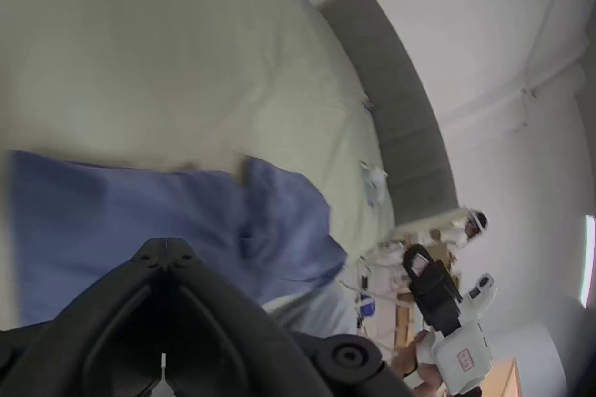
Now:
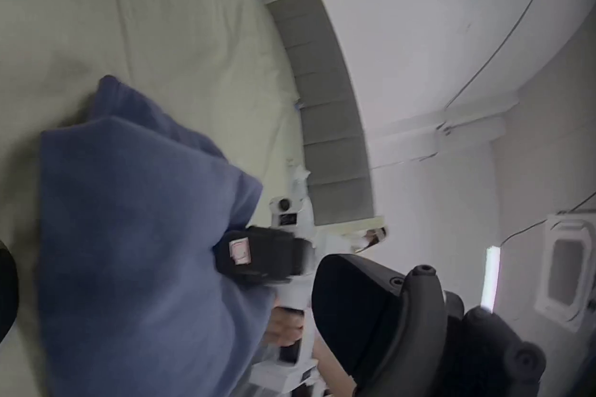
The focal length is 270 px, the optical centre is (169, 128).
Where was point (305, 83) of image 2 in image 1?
[371, 81]
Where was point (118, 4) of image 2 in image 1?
[160, 95]
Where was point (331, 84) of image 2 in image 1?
[396, 77]
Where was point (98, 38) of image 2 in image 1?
[149, 124]
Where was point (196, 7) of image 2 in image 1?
[228, 63]
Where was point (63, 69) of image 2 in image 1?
[131, 149]
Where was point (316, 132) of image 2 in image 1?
[389, 129]
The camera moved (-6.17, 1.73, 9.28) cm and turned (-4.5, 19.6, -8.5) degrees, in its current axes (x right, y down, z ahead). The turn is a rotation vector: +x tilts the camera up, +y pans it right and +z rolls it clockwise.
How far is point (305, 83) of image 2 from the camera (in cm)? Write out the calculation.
In image 1: (371, 81)
Lens distortion: too large to triangulate
Depth by eye ≈ 107.1 cm
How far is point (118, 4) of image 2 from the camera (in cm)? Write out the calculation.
In image 1: (160, 95)
Lens distortion: too large to triangulate
Depth by eye ≈ 16.2 cm
